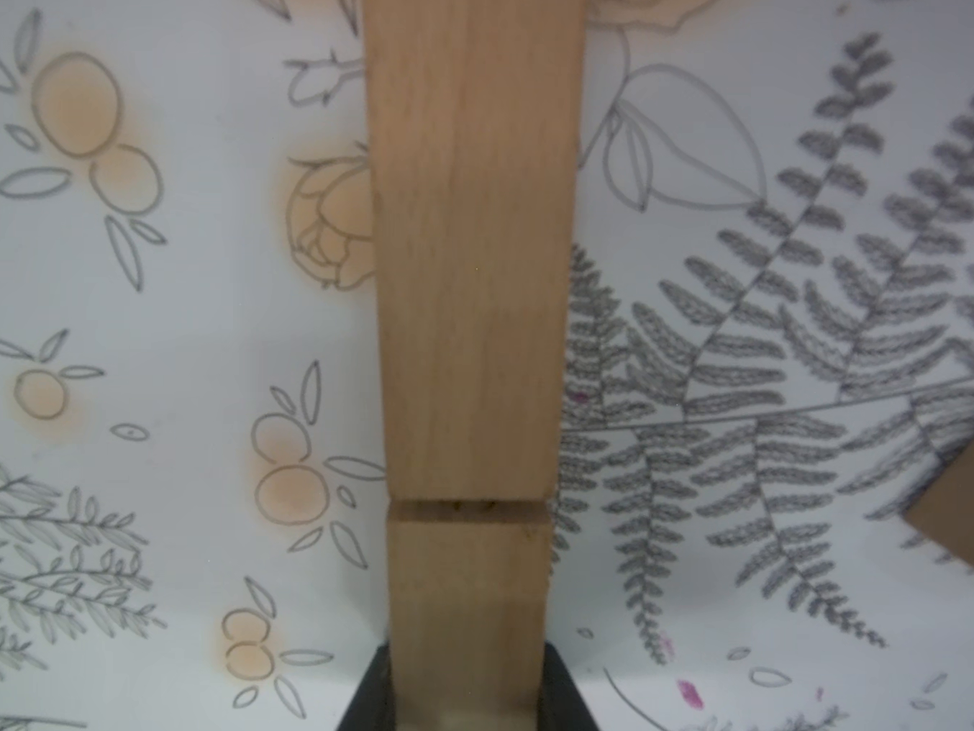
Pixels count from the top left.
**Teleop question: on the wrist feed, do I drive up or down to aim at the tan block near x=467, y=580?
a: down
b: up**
b

